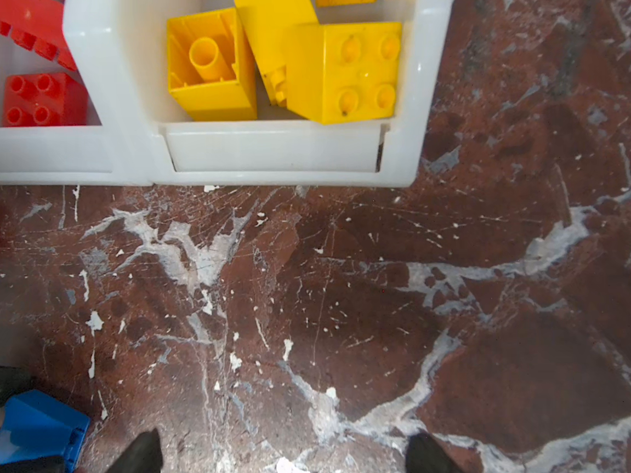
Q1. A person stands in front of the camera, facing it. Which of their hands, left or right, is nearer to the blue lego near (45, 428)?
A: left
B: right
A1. B

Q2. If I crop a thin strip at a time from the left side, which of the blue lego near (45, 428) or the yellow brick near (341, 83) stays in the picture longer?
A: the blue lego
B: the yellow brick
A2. B

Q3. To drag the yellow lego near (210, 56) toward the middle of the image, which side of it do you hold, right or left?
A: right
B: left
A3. A

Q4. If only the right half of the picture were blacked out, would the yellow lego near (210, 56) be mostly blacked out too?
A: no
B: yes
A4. A

